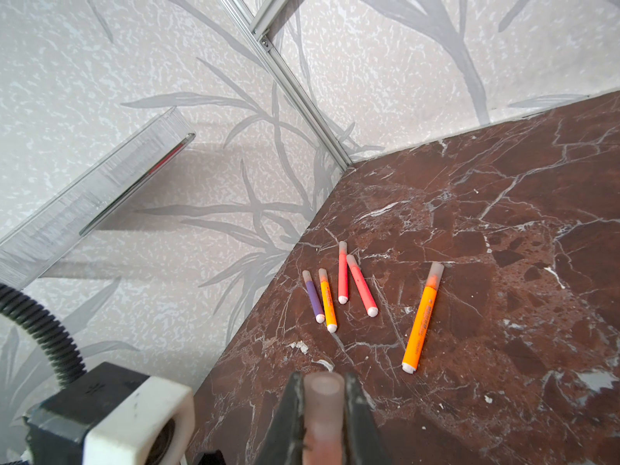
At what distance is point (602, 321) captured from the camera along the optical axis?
0.686 feet

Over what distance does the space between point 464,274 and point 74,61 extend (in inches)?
28.27

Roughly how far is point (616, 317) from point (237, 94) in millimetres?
720

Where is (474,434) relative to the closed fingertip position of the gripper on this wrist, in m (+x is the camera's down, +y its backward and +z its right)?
(0.112, -0.125, 0.139)

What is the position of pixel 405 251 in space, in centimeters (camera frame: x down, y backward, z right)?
(2.8, -40.4, 15.0)

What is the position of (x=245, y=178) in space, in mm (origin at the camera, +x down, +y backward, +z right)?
(-127, -661, -161)

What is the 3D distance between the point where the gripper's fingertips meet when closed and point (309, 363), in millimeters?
325

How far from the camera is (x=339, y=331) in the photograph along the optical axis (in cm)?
39.2

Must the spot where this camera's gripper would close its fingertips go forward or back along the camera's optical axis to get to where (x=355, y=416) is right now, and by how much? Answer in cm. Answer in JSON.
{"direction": "back", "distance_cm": 2.6}

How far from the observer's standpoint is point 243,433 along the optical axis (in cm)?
39.2

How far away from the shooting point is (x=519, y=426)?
20.3cm

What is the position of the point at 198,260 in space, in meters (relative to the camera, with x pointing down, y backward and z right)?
(0.060, -0.607, -0.253)

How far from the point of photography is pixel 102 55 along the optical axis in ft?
1.66

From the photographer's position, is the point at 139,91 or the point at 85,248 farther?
the point at 139,91

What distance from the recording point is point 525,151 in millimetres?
372

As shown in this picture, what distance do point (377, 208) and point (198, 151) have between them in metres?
0.41

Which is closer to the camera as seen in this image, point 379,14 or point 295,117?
point 379,14

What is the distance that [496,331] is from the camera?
10.05 inches

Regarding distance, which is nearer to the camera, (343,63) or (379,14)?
(379,14)

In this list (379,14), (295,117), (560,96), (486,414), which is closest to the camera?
(486,414)

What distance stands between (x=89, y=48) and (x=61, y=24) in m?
0.04

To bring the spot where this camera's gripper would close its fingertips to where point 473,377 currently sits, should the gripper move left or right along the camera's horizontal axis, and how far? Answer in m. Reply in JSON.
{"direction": "right", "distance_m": 0.155}

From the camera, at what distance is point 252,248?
676 mm

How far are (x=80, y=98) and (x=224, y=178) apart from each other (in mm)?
277

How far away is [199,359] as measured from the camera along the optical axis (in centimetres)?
61.2

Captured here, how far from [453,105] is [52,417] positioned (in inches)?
25.05

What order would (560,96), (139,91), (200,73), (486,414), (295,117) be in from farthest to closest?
1. (295,117)
2. (200,73)
3. (139,91)
4. (560,96)
5. (486,414)
